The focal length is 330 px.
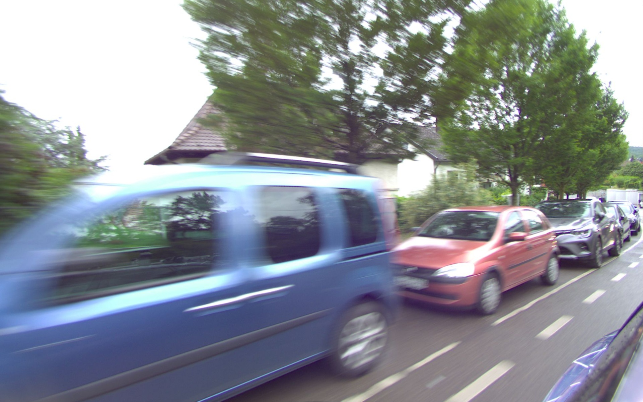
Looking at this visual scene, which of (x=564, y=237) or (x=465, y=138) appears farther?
(x=465, y=138)

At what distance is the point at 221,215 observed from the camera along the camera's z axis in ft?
7.11

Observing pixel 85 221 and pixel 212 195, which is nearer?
pixel 85 221

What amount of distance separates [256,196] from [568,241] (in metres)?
7.91

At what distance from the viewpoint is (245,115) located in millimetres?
5218

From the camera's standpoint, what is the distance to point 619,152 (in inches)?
836

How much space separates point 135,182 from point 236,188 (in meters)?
0.63

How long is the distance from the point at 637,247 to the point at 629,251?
121cm

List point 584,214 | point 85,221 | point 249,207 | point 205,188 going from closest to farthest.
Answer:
point 85,221
point 205,188
point 249,207
point 584,214

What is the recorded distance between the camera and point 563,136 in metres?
12.3

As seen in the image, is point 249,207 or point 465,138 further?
point 465,138

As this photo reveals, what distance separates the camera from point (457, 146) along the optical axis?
12291 millimetres

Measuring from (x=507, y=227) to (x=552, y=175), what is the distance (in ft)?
55.0

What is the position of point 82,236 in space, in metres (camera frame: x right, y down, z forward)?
(-1.24, 0.20, 1.76)

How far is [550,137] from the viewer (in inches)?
513

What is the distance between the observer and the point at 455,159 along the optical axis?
1233 cm

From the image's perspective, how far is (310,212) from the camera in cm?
253

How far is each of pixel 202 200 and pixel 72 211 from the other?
2.15 feet

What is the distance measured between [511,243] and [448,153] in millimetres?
8253

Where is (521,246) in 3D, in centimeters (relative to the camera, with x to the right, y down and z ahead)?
(307, 72, 500)

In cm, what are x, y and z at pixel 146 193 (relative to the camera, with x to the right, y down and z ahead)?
(-100, -2, 194)

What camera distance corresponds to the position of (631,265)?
301 inches

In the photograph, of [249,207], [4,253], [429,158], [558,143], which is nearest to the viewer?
[249,207]
